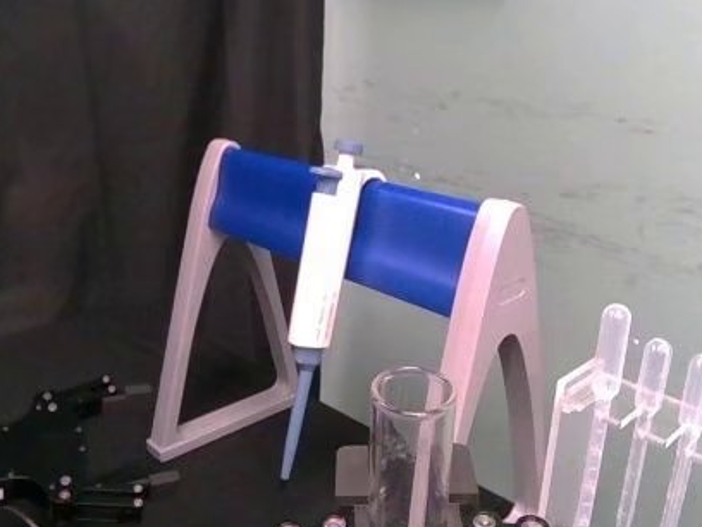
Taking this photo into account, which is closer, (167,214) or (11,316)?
(11,316)

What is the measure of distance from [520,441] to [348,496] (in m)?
0.36

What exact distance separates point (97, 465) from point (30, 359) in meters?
0.23

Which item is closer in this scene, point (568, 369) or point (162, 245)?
point (568, 369)

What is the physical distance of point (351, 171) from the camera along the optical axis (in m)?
0.43

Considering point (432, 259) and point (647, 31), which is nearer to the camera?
point (432, 259)

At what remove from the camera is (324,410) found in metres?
0.70

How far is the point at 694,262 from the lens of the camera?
69.9cm

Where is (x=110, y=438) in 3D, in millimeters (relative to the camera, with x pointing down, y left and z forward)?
(161, 221, 626)

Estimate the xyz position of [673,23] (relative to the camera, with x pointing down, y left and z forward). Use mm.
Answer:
(-238, -319, 661)

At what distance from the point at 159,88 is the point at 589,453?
68.2cm

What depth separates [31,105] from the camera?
0.77 m

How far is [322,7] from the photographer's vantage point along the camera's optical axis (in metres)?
0.92

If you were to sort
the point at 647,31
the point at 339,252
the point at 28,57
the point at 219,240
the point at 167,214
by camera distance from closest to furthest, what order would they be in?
1. the point at 339,252
2. the point at 219,240
3. the point at 647,31
4. the point at 28,57
5. the point at 167,214

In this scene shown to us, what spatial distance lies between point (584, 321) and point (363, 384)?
404mm

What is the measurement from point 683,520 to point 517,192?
42.2cm

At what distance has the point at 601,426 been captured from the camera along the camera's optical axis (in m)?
0.37

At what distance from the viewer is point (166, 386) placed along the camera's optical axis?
59.5 cm

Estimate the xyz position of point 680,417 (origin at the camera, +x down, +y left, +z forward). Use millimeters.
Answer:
(78, -167, 344)

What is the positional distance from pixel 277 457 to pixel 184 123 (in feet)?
1.53

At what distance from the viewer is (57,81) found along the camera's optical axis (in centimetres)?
77.6

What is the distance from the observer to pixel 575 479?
38.7 cm

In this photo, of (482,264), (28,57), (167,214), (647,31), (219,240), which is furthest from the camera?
(167,214)
